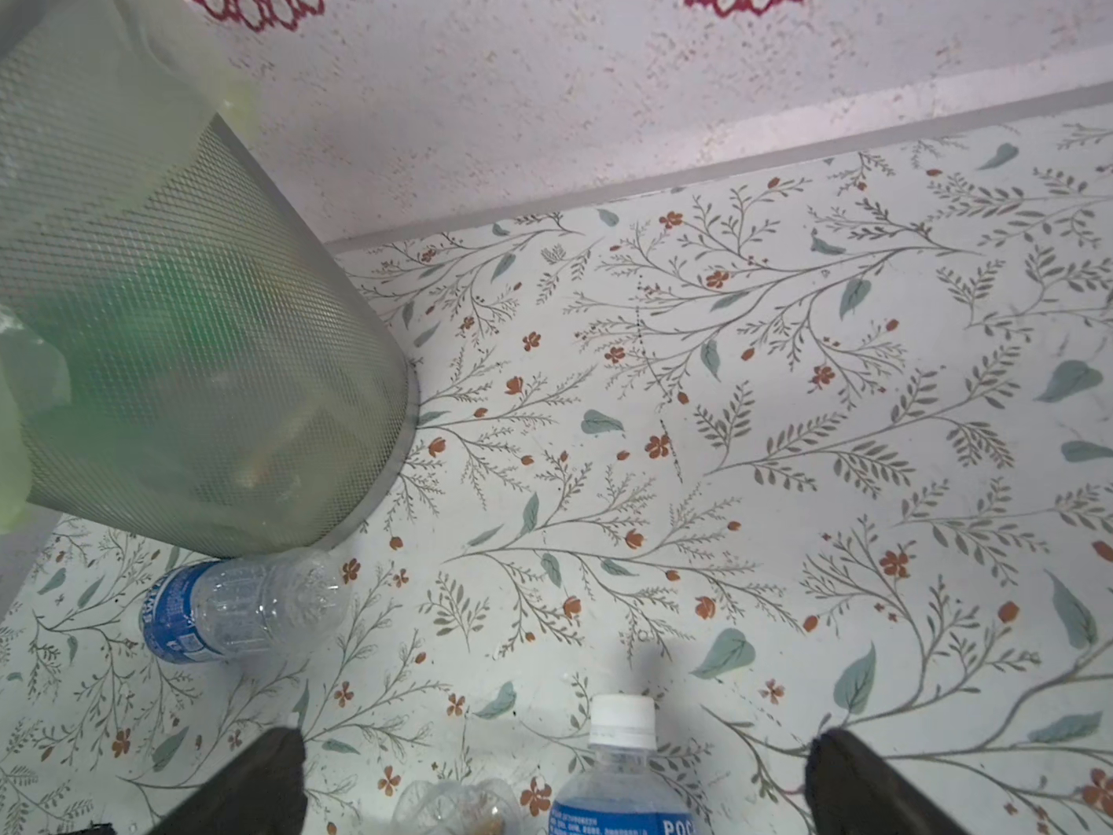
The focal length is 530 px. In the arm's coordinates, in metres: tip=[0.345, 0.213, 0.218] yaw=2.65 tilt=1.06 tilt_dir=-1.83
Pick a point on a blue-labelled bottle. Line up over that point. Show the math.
Blue-labelled bottle: pixel (236, 608)
Where the gripper would land: (717, 792)
Offset right in the image ≈ -0.271 m
Offset up in the image ≈ 0.092 m
Image right, in the arm's axes = (cos(yaw), sin(yaw)) = (cos(2.65), sin(2.65)) = (-0.882, 0.472)
Image up, in the arm's axes = (-sin(yaw), cos(yaw)) = (-0.472, -0.882)
Move = offset right * image right + offset up * image up = -0.271 * (-0.882, 0.472) + 0.092 * (-0.472, -0.882) = (0.196, -0.209) m
Target = tip + move = (0.345, 0.213) + (0.196, -0.209) = (0.541, 0.004) m
Length of the move = sqrt(0.196^2 + (-0.209)^2) = 0.287 m
Lined up before moving (within 0.02 m)? 0.287 >= 0.02, so no
